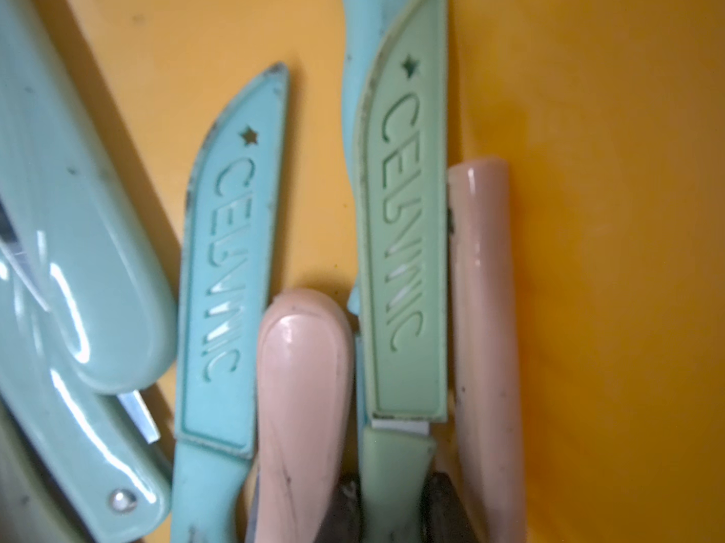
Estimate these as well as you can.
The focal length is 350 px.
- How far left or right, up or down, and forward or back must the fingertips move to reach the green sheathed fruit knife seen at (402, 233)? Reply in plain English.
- Move 0.1 in right, 2.6 in up and 0.3 in forward.
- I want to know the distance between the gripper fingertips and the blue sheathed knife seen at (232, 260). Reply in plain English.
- Around 2.8 in, I'd say.
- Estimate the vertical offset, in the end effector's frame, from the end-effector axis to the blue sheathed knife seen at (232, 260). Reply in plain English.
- The up/down move of the end effector in its own frame that lines it up with the blue sheathed knife seen at (232, 260) is 2.4 in up.
